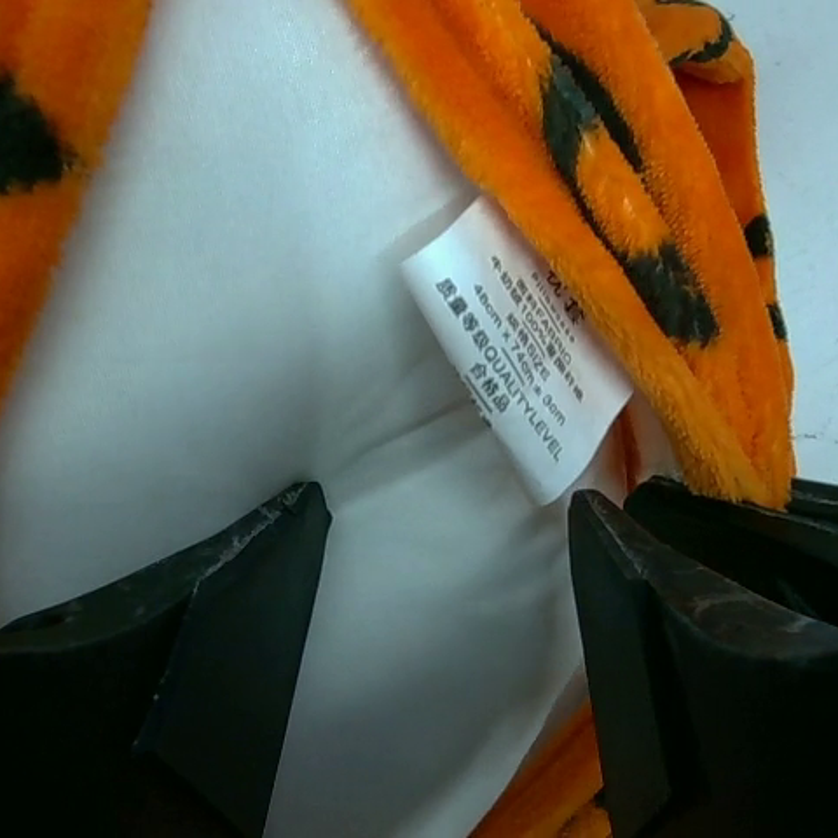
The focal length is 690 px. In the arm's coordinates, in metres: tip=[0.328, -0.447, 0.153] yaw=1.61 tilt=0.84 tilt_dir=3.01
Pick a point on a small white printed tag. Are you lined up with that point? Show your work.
Small white printed tag: pixel (515, 341)
Spot straight below the gripper: (442, 502)
Gap right in the image: about 0.009 m
Gap up in the image: about 0.034 m
Image right, in the arm's axes = (cos(yaw), sin(yaw)) = (cos(1.61), sin(1.61)) = (-0.039, 0.999)
Image up, in the arm's axes = (-sin(yaw), cos(yaw)) = (-0.999, -0.039)
Move = gap right * image right + gap up * image up = 0.009 * (-0.039, 0.999) + 0.034 * (-0.999, -0.039) = (-0.034, 0.008) m
Target = tip + move = (0.328, -0.447) + (-0.034, 0.008) = (0.294, -0.439) m
Distance to move = sqrt((-0.034)^2 + 0.008^2) = 0.035 m
Lined up (within 0.02 m)? 0.035 >= 0.02, so no
